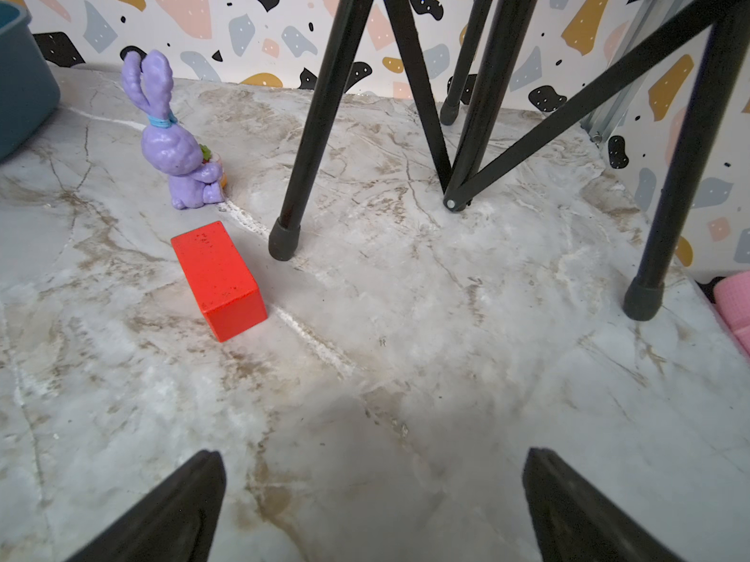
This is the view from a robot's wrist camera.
Determine whether the red block is within 19 cm of the end-effector fingertips. Return a boolean. -> true
